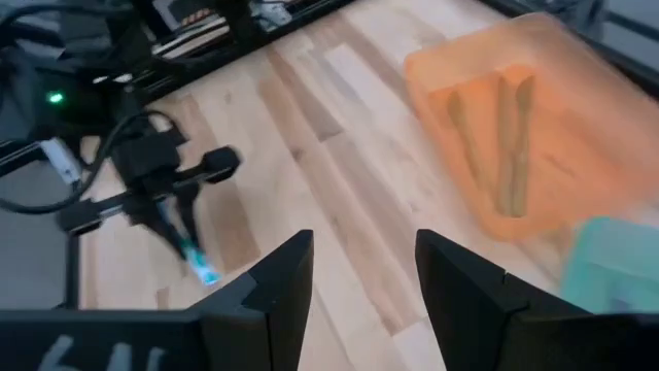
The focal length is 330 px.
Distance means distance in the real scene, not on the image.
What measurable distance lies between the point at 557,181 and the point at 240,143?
0.419 m

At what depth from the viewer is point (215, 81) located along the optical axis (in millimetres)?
617

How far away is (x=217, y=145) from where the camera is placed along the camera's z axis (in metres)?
0.520

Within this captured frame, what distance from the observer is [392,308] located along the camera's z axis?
33.1 cm

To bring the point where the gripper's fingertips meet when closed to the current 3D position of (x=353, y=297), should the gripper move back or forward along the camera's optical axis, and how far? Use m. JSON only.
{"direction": "forward", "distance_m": 0.237}

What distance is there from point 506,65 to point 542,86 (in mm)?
59

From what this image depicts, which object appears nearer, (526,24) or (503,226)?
(503,226)

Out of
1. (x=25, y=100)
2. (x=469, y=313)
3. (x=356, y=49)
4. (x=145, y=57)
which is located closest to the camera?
(x=469, y=313)

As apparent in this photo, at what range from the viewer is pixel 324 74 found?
0.554 metres

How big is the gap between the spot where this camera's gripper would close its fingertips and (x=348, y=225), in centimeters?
28.4

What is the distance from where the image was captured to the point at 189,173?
0.366m

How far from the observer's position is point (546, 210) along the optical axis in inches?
13.66

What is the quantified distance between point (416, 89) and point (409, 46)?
0.478 feet

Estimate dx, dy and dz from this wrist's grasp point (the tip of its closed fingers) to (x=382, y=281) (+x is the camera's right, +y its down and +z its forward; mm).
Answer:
(41, 79, 239)

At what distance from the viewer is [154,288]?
40.6 cm

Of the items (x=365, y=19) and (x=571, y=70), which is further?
(x=365, y=19)

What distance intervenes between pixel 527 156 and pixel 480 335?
38.0 cm

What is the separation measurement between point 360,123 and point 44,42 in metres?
0.481

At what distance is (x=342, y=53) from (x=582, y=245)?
44.9 cm

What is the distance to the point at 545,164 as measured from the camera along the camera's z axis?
37.6 cm

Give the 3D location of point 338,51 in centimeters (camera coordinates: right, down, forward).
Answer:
(1.0, -23.9, 58.2)

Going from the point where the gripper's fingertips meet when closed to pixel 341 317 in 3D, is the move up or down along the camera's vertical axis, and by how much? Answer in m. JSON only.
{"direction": "down", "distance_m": 0.113}

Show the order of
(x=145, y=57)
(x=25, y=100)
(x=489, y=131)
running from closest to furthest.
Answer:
1. (x=25, y=100)
2. (x=145, y=57)
3. (x=489, y=131)

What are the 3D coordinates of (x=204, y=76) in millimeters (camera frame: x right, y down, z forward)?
(-246, -213, 636)

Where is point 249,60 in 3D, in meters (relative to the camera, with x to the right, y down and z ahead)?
(-0.157, -0.242, 0.630)

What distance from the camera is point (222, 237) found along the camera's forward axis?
424 millimetres

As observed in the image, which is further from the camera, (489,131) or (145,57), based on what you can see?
(489,131)
